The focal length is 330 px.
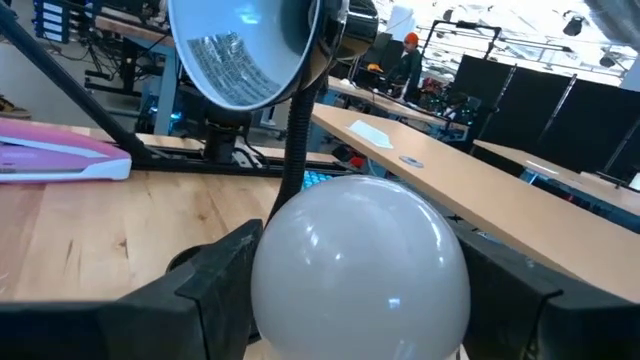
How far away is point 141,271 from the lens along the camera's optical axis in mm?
358

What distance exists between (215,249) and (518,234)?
29.15 inches

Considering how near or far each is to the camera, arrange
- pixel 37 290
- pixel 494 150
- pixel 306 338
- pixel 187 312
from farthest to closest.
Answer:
1. pixel 494 150
2. pixel 37 290
3. pixel 306 338
4. pixel 187 312

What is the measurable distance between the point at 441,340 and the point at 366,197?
3.9 centimetres

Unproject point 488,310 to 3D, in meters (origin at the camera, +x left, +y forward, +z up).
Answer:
(-0.040, 0.077, -0.032)

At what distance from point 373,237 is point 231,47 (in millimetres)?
222

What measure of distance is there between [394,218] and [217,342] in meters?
0.050

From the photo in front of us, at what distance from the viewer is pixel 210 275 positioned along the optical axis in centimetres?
6.8

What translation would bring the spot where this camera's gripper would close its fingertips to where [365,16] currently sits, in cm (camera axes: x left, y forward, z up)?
(-2.7, 15.3, 14.9)

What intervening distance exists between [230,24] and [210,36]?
0.020m

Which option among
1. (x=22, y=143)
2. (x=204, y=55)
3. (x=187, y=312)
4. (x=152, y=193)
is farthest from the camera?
(x=152, y=193)

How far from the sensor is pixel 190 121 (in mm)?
2349

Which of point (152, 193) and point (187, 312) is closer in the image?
point (187, 312)

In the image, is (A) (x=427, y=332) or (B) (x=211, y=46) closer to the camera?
(A) (x=427, y=332)

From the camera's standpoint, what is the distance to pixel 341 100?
2.815 meters

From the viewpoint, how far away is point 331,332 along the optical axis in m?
0.076

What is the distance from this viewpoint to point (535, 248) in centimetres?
62.6

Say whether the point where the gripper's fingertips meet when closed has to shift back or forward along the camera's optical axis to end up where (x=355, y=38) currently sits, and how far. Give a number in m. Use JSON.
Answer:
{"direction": "forward", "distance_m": 0.157}

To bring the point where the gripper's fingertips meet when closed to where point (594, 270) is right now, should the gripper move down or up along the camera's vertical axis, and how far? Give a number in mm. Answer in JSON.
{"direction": "down", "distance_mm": 159}

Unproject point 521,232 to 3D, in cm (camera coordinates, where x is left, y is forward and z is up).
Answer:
(-43.0, 68.7, -11.7)

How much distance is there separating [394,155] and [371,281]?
94.0 centimetres

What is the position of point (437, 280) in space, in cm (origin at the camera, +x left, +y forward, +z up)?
(-2.8, 7.7, -2.5)

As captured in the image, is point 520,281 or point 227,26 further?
point 227,26

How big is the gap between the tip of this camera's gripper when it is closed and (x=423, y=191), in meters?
0.746

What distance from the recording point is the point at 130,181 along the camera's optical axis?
1.709ft

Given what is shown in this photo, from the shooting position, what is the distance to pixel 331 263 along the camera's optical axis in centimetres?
7.8

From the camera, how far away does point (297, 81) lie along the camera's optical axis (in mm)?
225
